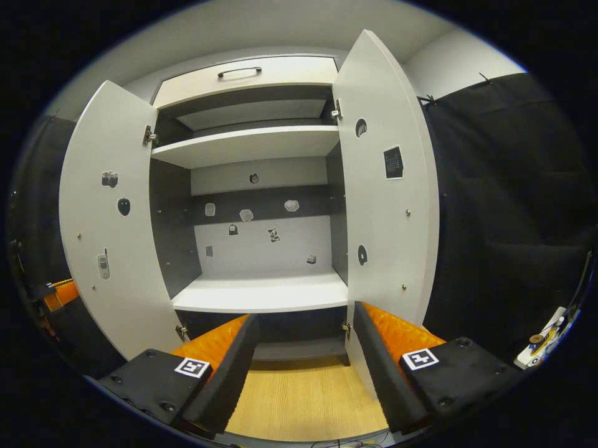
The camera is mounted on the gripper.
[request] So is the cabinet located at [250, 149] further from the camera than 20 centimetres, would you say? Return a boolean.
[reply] true
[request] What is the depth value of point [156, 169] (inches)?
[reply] 16.5
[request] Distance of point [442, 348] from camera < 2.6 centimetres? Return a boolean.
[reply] false
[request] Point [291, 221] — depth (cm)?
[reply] 71.6
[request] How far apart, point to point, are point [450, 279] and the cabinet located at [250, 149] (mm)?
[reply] 1196
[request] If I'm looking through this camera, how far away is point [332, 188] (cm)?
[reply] 62.0
